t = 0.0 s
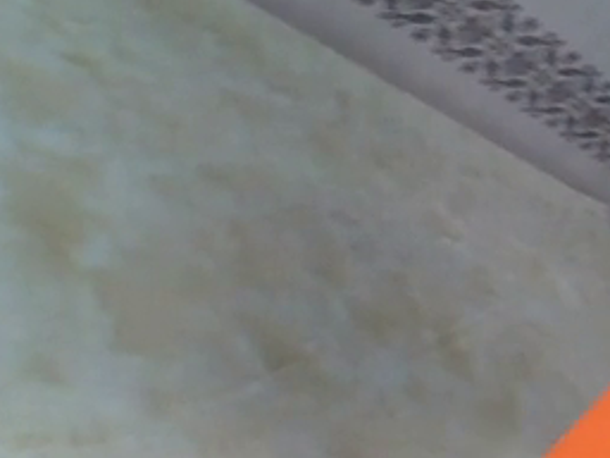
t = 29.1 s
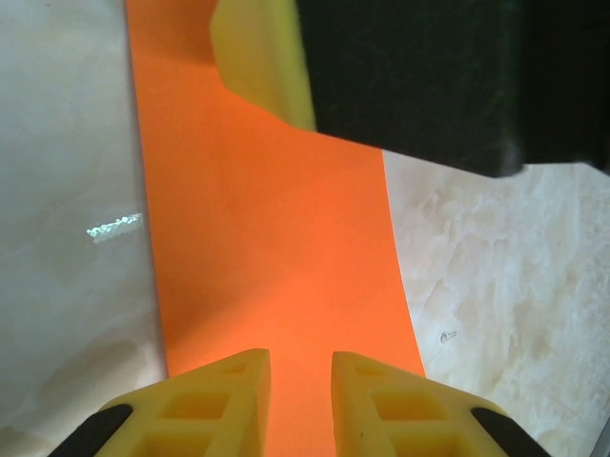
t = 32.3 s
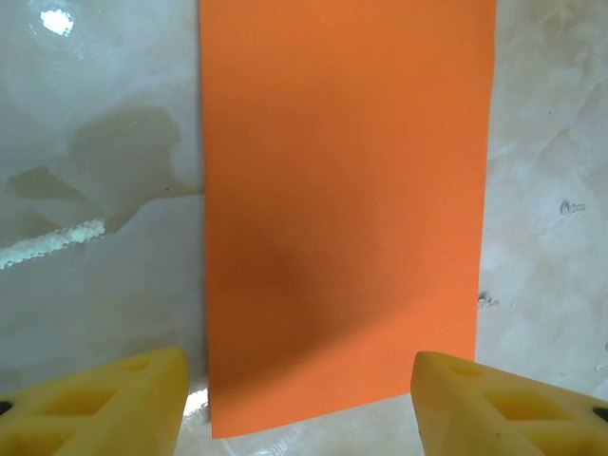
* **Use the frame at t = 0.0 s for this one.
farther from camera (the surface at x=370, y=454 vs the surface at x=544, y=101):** the surface at x=544, y=101
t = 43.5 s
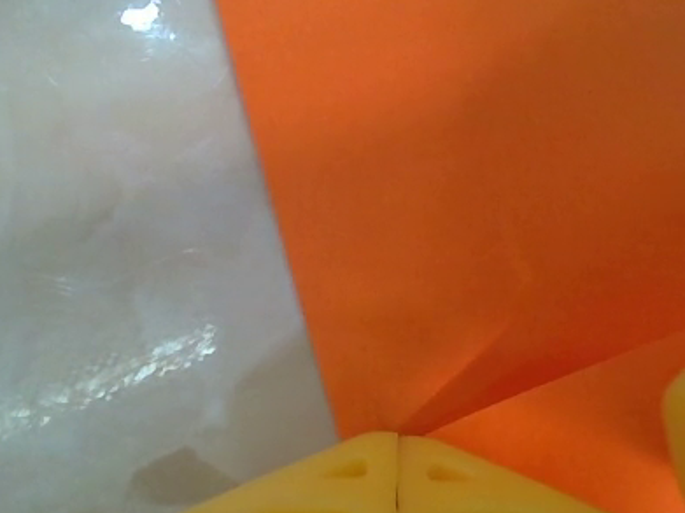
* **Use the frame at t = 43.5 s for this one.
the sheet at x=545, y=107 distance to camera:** 10 cm
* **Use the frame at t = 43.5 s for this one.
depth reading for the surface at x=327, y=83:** 10 cm
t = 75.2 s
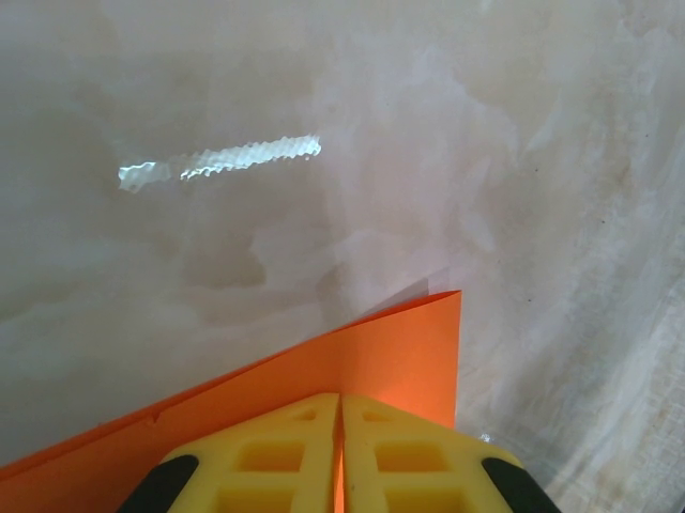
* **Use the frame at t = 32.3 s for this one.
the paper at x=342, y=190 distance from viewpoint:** 11 cm
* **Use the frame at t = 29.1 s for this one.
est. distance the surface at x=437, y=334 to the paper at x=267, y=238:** 11 cm
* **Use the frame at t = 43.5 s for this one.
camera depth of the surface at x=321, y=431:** 10 cm
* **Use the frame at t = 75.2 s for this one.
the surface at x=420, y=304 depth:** 10 cm
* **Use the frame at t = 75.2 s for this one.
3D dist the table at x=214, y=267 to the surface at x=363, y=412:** 4 cm
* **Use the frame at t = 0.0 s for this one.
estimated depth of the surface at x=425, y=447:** 53 cm
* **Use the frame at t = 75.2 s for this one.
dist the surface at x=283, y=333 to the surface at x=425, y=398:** 5 cm
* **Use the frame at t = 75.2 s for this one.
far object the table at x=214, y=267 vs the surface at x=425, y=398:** the surface at x=425, y=398
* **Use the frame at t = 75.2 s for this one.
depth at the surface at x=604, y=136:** 14 cm
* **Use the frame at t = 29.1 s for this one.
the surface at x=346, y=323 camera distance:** 15 cm
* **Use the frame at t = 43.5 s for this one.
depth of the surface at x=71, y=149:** 9 cm
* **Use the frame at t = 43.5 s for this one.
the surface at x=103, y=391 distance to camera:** 9 cm
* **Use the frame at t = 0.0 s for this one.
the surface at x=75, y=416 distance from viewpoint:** 39 cm
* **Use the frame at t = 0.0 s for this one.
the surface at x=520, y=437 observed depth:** 61 cm
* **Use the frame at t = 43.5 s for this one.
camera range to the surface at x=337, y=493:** 8 cm
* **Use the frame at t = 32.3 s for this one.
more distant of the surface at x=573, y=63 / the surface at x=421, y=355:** the surface at x=573, y=63
